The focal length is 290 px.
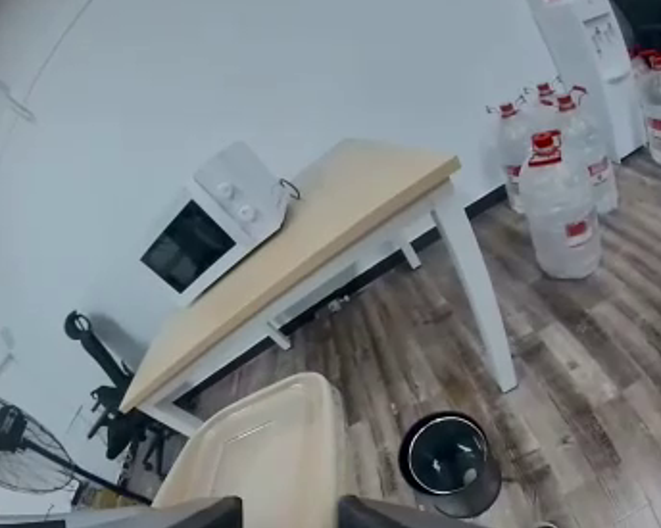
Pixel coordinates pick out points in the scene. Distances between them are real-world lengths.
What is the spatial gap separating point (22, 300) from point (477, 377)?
118.39 inches

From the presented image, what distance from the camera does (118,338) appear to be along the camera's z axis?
1844 millimetres

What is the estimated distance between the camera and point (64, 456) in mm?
904

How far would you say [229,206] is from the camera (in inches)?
30.17

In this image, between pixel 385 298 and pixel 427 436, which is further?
pixel 385 298

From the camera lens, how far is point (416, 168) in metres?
0.60

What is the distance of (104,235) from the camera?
5.104ft

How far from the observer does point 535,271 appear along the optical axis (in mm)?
1270

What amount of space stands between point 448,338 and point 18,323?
3123mm

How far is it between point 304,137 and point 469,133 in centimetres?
88.8

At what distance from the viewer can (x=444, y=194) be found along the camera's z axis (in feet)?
1.92

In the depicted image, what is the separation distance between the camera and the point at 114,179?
1.46 m

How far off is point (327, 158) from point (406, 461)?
1206mm

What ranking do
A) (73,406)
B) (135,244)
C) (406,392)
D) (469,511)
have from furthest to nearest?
(73,406) > (135,244) > (406,392) > (469,511)

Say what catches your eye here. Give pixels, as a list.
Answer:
- container [268,484]

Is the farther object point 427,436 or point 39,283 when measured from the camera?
point 39,283

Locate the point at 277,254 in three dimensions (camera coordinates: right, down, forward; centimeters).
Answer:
(-12.3, -2.5, 70.2)

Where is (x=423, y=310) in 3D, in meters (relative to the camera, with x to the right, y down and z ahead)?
(0.474, 0.217, 1.482)
